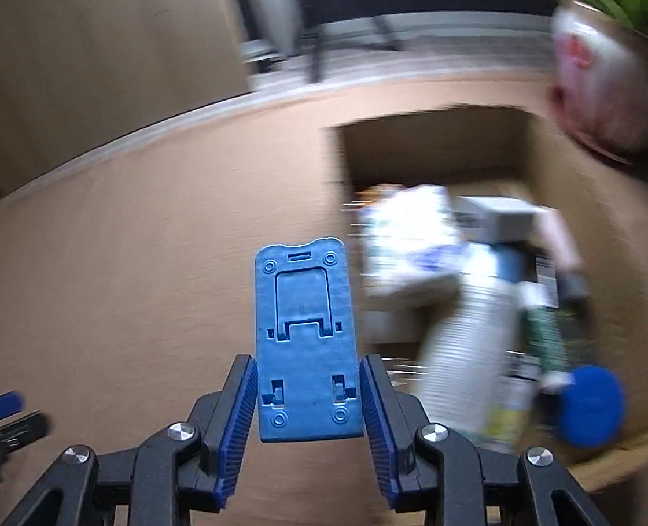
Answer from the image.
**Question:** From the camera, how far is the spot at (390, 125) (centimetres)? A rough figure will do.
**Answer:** 26 cm

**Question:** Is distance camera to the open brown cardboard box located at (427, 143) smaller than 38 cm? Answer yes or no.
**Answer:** Yes

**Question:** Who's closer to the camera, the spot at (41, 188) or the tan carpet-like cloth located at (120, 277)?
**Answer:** The tan carpet-like cloth located at (120, 277)

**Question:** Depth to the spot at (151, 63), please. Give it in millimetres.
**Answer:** 392 mm

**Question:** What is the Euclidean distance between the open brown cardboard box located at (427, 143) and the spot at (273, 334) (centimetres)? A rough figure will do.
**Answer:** 21 cm

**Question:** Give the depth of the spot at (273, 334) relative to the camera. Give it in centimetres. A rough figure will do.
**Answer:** 13 cm

